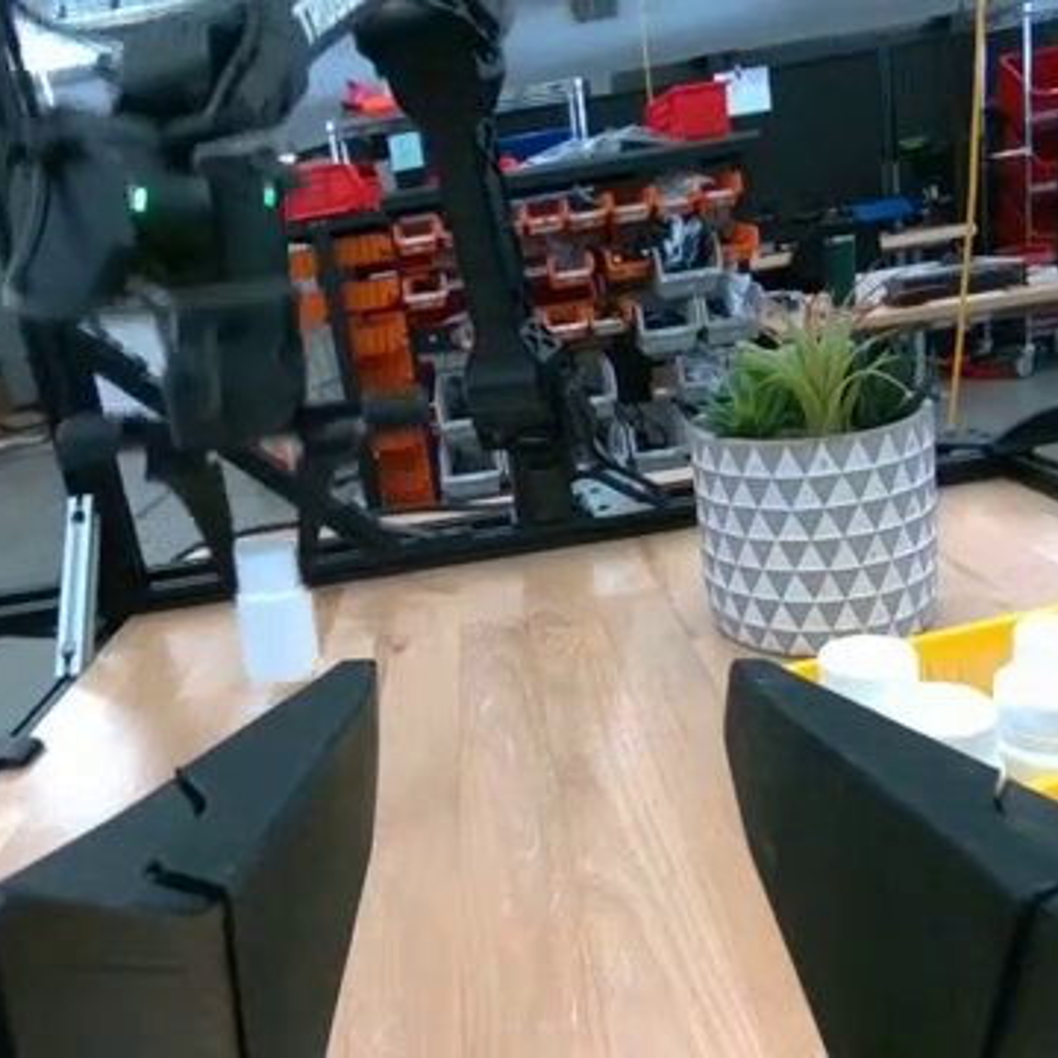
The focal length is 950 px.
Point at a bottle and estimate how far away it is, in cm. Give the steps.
Position in the image: (280, 645)
Edge pixels: (236, 614), (312, 606)
Apparent size = sqrt((312 - 236)^2 + (614 - 606)^2) = 76 px
True size: about 4.4 cm
Distance from the camera = focal length * true size / apparent size = 950 * 4.4 / 76 = 55.0 cm
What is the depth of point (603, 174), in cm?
214.8
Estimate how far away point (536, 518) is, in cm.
78.3
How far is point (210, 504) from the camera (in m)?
0.477
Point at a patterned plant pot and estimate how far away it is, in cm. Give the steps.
Position in the image: (815, 504)
Edge pixels: (703, 544), (934, 523)
Apparent size = sqrt((934 - 703)^2 + (544 - 523)^2) = 232 px
True size: about 12.4 cm
Distance from the camera = focal length * true size / apparent size = 950 * 12.4 / 232 = 50.8 cm
